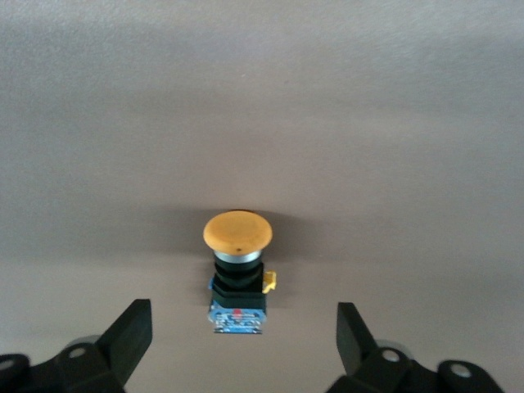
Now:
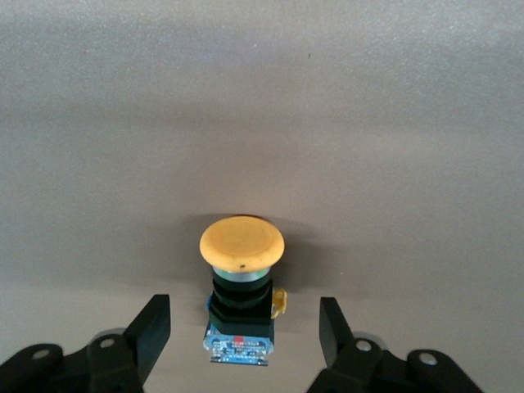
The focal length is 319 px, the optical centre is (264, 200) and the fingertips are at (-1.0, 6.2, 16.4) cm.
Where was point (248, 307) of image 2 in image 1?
[244, 284]
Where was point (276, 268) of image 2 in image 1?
[266, 248]
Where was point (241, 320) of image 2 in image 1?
[238, 295]
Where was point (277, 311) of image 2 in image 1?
[268, 287]
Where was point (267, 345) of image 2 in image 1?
[261, 315]
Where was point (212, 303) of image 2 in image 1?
[214, 282]
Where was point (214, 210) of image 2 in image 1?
[209, 196]
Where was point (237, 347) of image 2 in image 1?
[236, 319]
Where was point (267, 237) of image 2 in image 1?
[258, 227]
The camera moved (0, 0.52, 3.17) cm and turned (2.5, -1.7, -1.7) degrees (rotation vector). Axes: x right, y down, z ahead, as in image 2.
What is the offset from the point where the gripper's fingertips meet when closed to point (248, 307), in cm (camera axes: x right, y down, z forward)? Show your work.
Same point in image 1: (244, 284)
Lens distortion: small
Without the rotation = (244, 284) rotated by (-2.5, 1.7, 1.7) degrees = (251, 298)
Shift in y = 298 - 307 = -9 px, too small to triangulate
Estimated depth ≈ 15.7 cm
Right of the camera = (x - centre x) · depth / focal length = (248 - 264) · 15.7 / 319 = -0.8 cm
Down from the camera = (y - centre y) · depth / focal length = (307 - 200) · 15.7 / 319 = 5.3 cm
From the fingertips = (right, down, depth) - fingertips = (-0.8, 5.3, 15.7) - (-1.0, 6.2, 16.4) = (0.2, -0.9, -0.7) cm
Between the fingers? yes
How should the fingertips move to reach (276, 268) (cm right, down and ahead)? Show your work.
Same point in image 1: (266, 248)
Lens distortion: small
Without the rotation = (266, 248) rotated by (-2.5, 1.7, 1.7) degrees = (274, 263)
Shift in y = 263 - 268 = -5 px, too small to triangulate
Estimated depth ≈ 17.7 cm
Right of the camera = (x - centre x) · depth / focal length = (276 - 264) · 17.7 / 319 = 0.7 cm
Down from the camera = (y - centre y) · depth / focal length = (268 - 200) · 17.7 / 319 = 3.8 cm
From the fingertips = (right, down, depth) - fingertips = (0.7, 3.8, 17.7) - (-1.0, 6.2, 16.4) = (1.7, -2.4, 1.3) cm
Between the fingers? no
